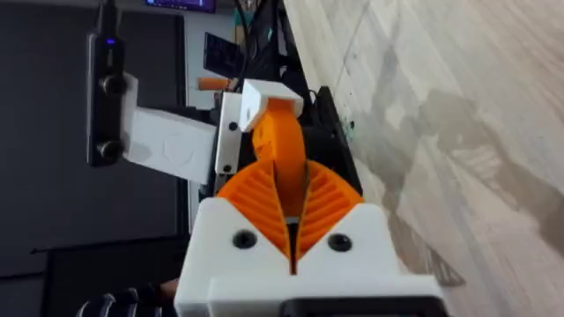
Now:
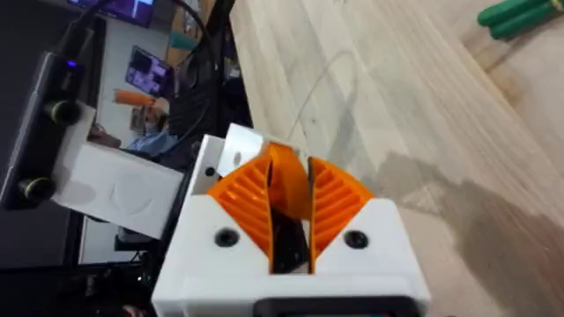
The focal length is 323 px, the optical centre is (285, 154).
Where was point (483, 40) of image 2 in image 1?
out of view
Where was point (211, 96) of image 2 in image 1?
[269, 62]
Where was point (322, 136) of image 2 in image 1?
[366, 74]
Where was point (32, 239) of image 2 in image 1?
[151, 212]
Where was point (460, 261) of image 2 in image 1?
[504, 173]
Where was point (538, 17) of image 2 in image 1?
out of view
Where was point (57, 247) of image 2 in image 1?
[171, 219]
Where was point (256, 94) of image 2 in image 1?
[306, 49]
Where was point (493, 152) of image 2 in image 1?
[534, 44]
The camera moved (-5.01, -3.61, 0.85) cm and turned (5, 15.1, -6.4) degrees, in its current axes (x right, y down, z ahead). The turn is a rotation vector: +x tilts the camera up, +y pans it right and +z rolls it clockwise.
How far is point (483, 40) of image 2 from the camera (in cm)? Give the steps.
Match in image 1: out of view, so can't triangulate
Depth ≈ 26.6 cm
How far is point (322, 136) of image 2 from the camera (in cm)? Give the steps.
Match in image 1: (366, 74)
Lens distortion: small
With the camera's turn undone = (366, 74) rotated by (-5, -15.1, 6.4) degrees = (285, 110)
Parallax in x = 285 - 322 = -37 px
Pixels from centre = 285 - 285 = 0 px
Depth = (focal length * move right - pixels from centre * move ahead) / parallax = (323 * (-5.01) - 0 * 0.85) / (-37) = (-1618.23 - 0) / (-37) = -1618.23 / (-37) = 43.7 cm
